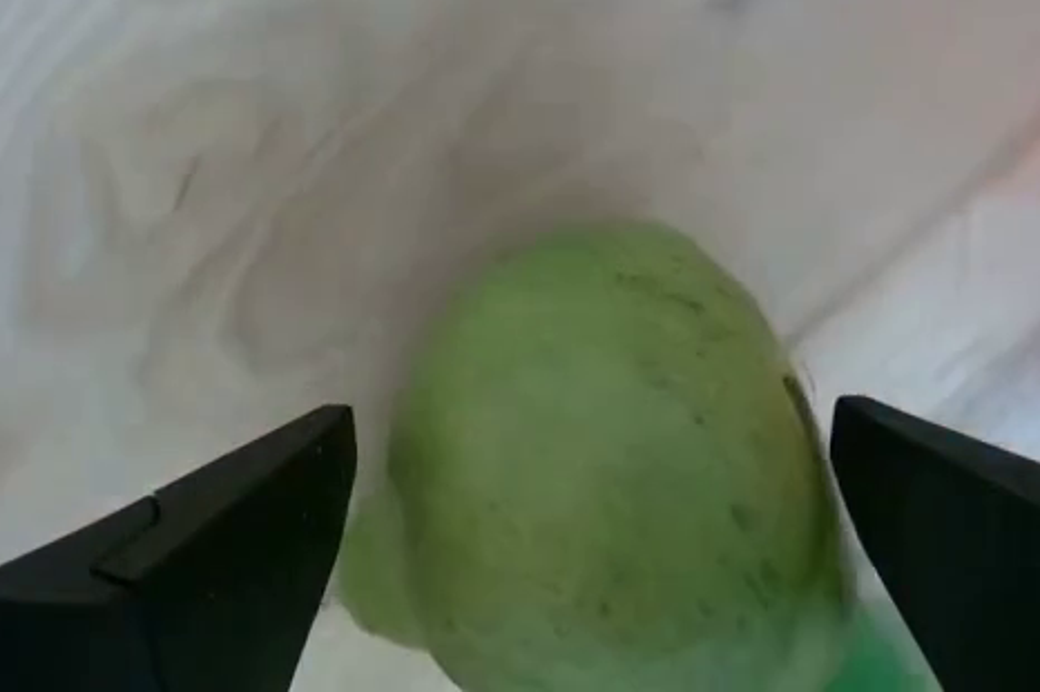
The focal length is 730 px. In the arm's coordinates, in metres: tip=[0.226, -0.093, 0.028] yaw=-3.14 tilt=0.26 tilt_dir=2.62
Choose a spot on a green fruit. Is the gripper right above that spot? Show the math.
Green fruit: at (608, 476)
Where the gripper would land: (590, 422)
Error right in the image: about -0.002 m
Error up in the image: about 0.002 m
Image right, in the arm's axes = (cos(yaw), sin(yaw)) = (cos(-3.14), sin(-3.14)) = (-1.000, -0.002)
Image up, in the arm's axes = (-sin(yaw), cos(yaw)) = (0.002, -1.000)
Move = error right * image right + error up * image up = -0.002 * (-1.000, -0.002) + 0.002 * (0.002, -1.000) = (0.002, -0.002) m
Goal = tip + move = (0.226, -0.093) + (0.002, -0.002) = (0.228, -0.095) m
Distance to move = sqrt(0.002^2 + (-0.002)^2) = 0.003 m
Lined up (within 0.02 m)? 0.003 < 0.02, so yes
